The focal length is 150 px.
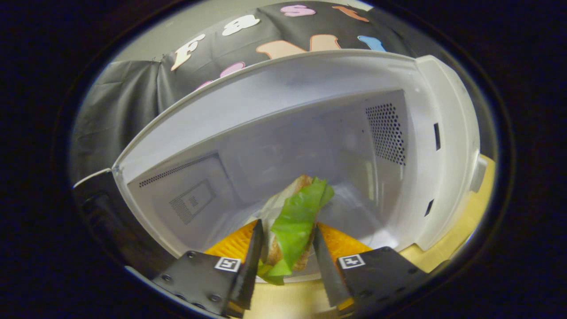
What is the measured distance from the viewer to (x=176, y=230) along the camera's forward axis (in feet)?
0.432

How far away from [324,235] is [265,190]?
0.964 ft

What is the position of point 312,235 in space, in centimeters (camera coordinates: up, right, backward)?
(-7.7, 2.7, -11.4)

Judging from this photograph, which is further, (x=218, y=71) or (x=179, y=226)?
(x=218, y=71)

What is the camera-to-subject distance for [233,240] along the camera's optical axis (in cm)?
8.9

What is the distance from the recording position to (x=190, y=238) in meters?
0.150

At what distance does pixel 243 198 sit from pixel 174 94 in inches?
29.04

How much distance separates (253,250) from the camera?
0.263 ft

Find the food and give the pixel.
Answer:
(294, 221)

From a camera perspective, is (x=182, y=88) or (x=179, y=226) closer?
(x=179, y=226)

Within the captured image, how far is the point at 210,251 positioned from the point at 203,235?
16.2cm

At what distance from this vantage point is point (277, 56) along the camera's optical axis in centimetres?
40.7

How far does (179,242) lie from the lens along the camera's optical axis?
0.400 feet

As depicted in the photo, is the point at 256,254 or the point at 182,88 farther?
the point at 182,88

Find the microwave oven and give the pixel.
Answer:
(283, 145)

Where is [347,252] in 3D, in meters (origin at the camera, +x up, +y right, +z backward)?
(-0.066, 0.041, -0.068)

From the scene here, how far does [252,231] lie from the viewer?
10.9 cm

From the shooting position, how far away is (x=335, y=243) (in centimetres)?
8.3

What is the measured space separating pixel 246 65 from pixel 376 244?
700 mm
